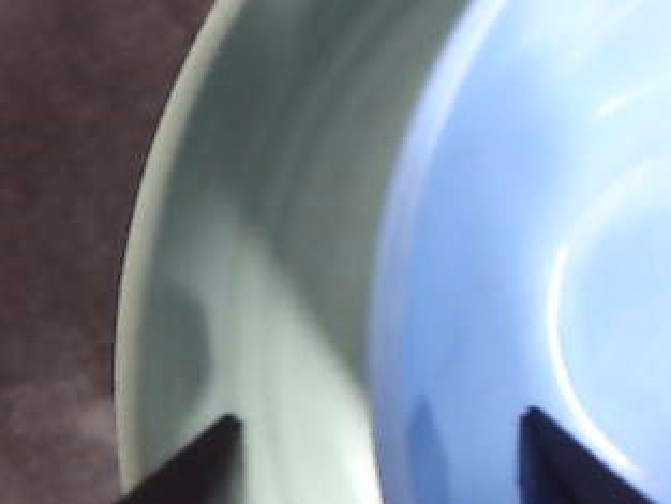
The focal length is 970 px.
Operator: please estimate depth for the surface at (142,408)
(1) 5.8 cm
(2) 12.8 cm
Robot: 2
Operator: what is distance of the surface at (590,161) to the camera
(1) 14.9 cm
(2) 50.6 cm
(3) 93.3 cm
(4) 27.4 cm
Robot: 1
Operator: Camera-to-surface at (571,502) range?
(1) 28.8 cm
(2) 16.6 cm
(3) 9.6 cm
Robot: 3
